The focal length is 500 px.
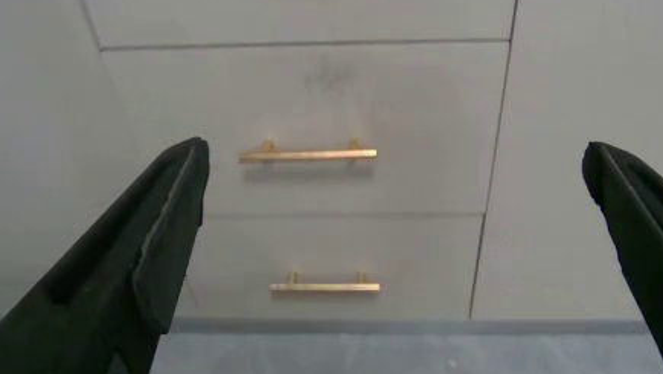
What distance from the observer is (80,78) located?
555 millimetres

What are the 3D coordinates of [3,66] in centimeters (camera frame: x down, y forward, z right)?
(-13.2, 55.3, -35.6)

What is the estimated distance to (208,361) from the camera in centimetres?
84.6

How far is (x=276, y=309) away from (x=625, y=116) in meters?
0.600

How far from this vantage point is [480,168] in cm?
61.7

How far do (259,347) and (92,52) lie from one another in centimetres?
53.7

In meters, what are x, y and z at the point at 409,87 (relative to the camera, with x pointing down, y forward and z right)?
(-0.111, 0.542, 0.086)

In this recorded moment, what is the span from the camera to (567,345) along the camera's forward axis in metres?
0.794

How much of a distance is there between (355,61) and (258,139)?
156mm

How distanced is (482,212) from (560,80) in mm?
216

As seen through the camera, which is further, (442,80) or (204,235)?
(204,235)

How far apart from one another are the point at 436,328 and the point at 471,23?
0.540 m

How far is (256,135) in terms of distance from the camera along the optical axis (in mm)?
595

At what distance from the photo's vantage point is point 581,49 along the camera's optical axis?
505 millimetres

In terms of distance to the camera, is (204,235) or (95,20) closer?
(95,20)

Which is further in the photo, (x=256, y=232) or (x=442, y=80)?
(x=256, y=232)

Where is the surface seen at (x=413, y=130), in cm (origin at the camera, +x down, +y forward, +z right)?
(-6.8, 58.1, 9.8)

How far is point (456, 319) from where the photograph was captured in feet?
2.767

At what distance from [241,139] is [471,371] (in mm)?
512

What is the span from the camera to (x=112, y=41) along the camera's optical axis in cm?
52.0

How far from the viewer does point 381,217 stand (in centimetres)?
68.1
